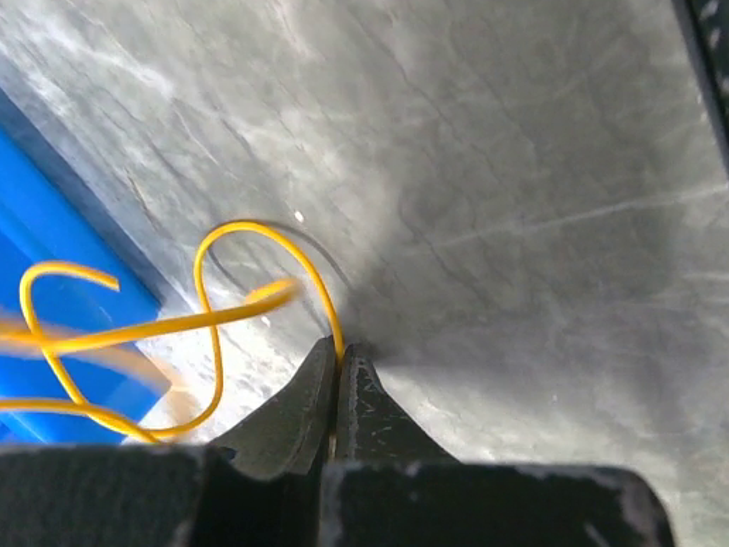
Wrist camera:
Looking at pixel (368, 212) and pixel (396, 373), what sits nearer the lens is pixel (368, 212).
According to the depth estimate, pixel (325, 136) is 11.0 cm from the camera.
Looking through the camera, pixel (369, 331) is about 14.2 cm away.
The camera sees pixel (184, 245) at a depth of 15.4 cm.
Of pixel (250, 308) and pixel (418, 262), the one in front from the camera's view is pixel (418, 262).
